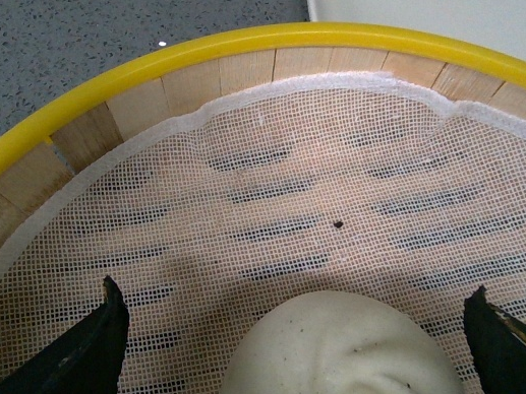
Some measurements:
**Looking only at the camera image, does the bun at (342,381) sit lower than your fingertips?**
yes

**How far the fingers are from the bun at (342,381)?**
25 millimeters

